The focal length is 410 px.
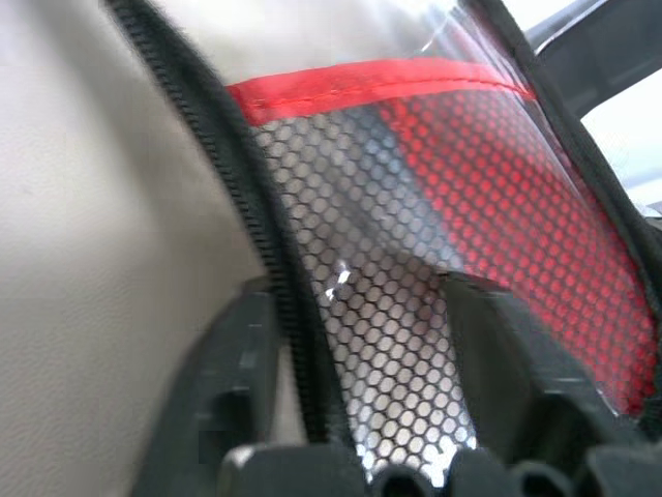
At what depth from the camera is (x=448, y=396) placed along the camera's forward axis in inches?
4.03

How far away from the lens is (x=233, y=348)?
7.2 centimetres

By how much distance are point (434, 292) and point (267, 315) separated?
0.155ft

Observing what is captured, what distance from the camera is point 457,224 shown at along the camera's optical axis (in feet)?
0.377

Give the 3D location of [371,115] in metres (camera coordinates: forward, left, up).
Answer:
(0.116, -0.012, 0.038)

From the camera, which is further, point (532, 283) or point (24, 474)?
point (532, 283)

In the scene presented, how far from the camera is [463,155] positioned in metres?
0.123

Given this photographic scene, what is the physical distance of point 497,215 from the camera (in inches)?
4.73

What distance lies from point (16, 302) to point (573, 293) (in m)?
0.146

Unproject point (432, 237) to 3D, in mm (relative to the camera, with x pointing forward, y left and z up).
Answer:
(111, -28, 3)

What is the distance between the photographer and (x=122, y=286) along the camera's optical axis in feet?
0.320

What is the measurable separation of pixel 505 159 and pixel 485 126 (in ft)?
0.041

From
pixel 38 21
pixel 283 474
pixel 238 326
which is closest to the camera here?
pixel 283 474

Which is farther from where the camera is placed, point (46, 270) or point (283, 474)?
point (46, 270)

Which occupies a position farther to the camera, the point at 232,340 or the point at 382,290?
the point at 382,290

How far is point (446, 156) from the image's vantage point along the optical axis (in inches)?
4.76

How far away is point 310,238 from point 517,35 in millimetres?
137

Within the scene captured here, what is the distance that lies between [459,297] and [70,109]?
109 mm

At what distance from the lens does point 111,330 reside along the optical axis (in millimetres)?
94

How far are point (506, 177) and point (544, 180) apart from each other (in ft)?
0.061

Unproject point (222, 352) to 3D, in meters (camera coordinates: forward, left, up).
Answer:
(0.071, 0.019, -0.018)

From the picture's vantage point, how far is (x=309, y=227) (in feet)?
0.341

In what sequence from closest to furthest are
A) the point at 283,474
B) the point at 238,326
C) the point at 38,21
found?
the point at 283,474, the point at 238,326, the point at 38,21
